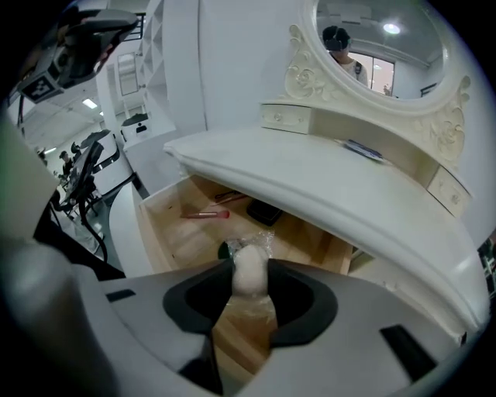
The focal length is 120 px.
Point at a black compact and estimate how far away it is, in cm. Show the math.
Position in the image: (265, 212)
Endpoints: (248, 206), (277, 219)
Size in the image = √((277 − 248)² + (219 − 206)²) = 32 px
Physical size ≈ 6.6 cm
Distance from the camera = focal length × physical size / size in the image = 120 × 6.6 / 32 = 24.8 cm
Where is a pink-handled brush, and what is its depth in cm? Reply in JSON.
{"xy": [205, 215], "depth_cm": 24.8}
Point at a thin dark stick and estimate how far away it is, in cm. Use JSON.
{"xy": [227, 195], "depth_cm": 29.5}
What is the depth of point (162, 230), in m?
0.21
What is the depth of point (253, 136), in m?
0.25
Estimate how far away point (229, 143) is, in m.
0.21
